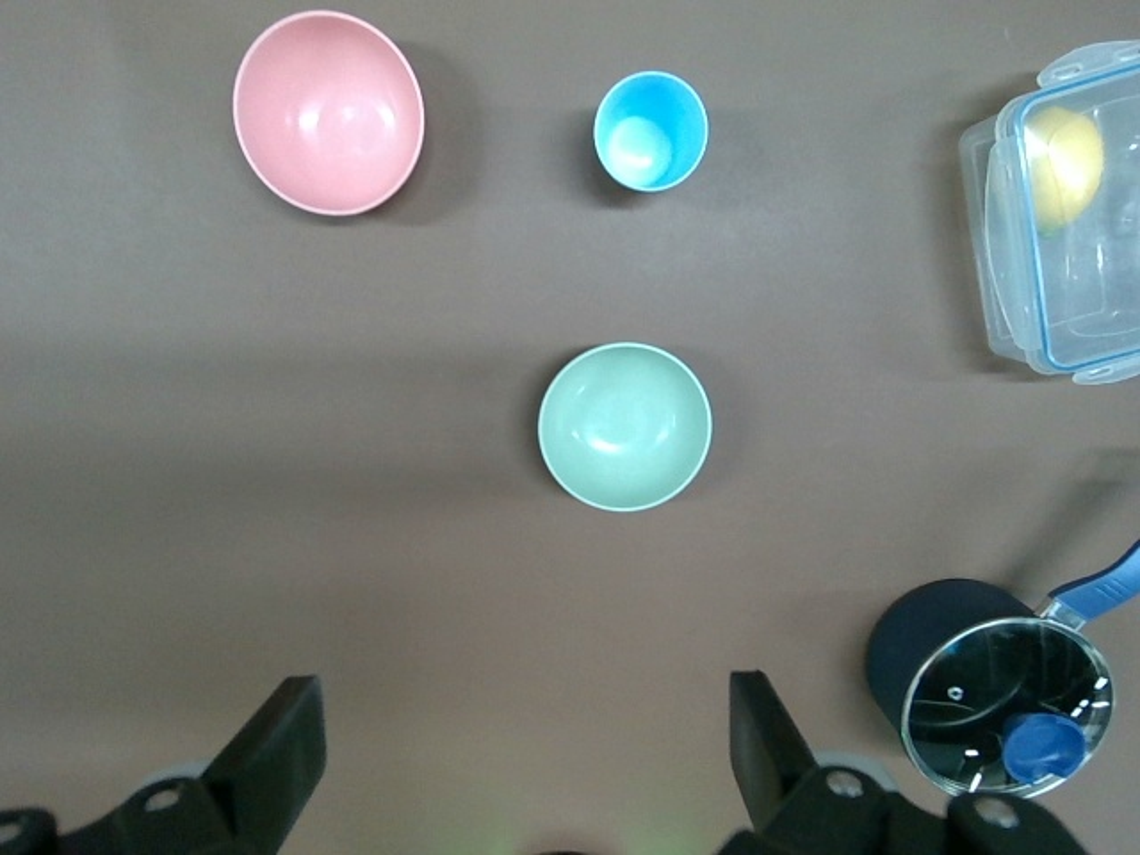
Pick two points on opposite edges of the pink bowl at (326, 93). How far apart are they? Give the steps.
Real size ≈ 12.9 cm
Edge pixels: (234, 113), (423, 113)
Apparent size = 423 - 234 = 189 px
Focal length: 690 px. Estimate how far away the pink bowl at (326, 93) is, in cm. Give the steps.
Depth = focal length × real size / apparent size = 690 × 12.9 / 189 = 47.1 cm
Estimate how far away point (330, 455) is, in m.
0.600
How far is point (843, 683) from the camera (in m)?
0.651
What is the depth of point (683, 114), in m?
0.505
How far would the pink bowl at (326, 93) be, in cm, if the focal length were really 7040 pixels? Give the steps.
Depth = focal length × real size / apparent size = 7040 × 12.9 / 189 = 480.5 cm
